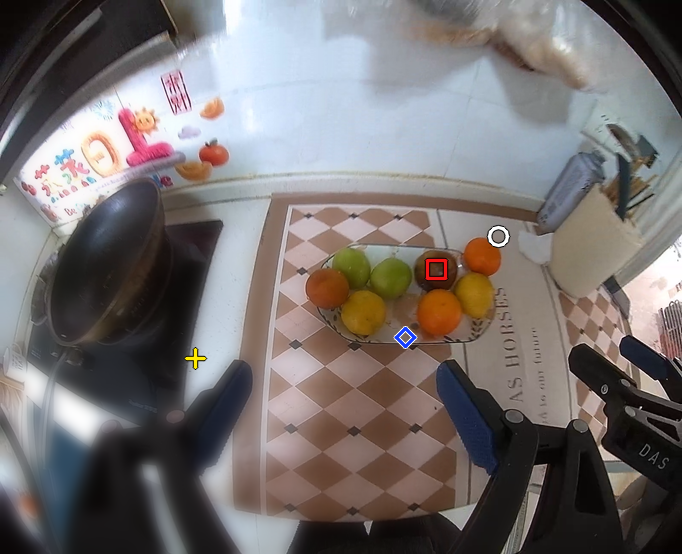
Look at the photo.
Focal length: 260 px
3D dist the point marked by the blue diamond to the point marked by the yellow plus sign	13 inches
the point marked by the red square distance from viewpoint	14 inches
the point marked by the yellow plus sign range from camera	14 inches
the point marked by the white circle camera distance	18 inches
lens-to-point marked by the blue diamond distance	14 inches
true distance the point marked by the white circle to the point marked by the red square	9 inches
